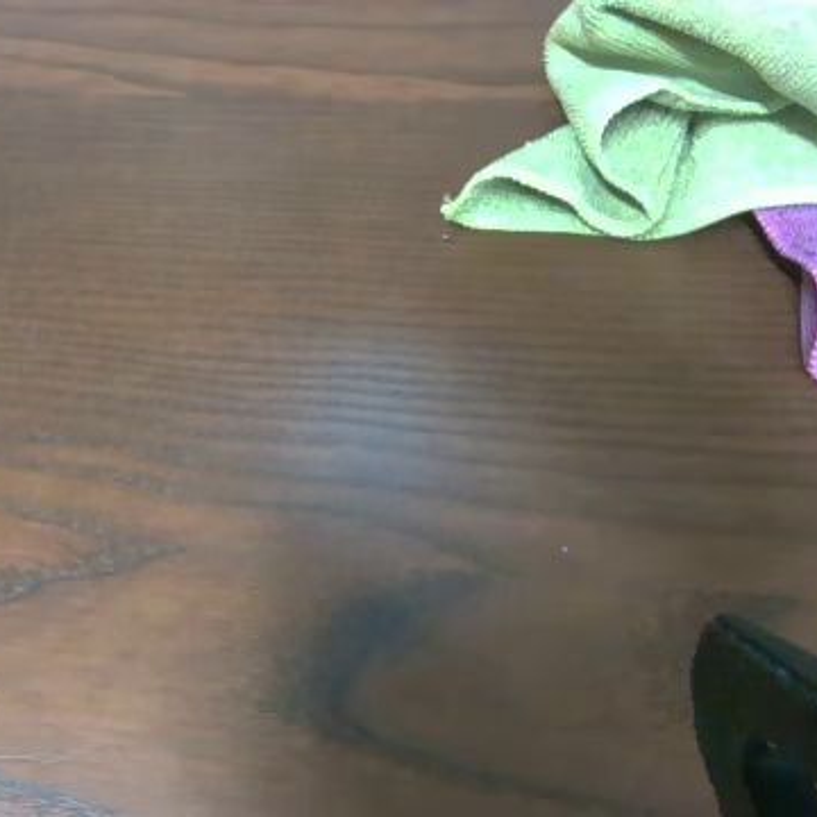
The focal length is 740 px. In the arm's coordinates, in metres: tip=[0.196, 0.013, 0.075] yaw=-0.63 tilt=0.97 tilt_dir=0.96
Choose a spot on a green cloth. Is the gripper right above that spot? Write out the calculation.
Green cloth: at (752, 103)
Spot straight below the gripper: (335, 752)
Gap right in the image ≈ 0.129 m
Gap up in the image ≈ 0.179 m
Image right, in the arm's axes = (cos(yaw), sin(yaw)) = (cos(-0.63), sin(-0.63)) = (0.808, -0.589)
Image up, in the arm's axes = (-sin(yaw), cos(yaw)) = (0.589, 0.808)
Move = gap right * image right + gap up * image up = 0.129 * (0.808, -0.589) + 0.179 * (0.589, 0.808) = (0.210, 0.069) m
Target = tip + move = (0.196, 0.013) + (0.210, 0.069) = (0.406, 0.082) m
Length of the move = sqrt(0.210^2 + 0.069^2) = 0.221 m
Lined up (within 0.02 m)? 0.221 >= 0.02, so no
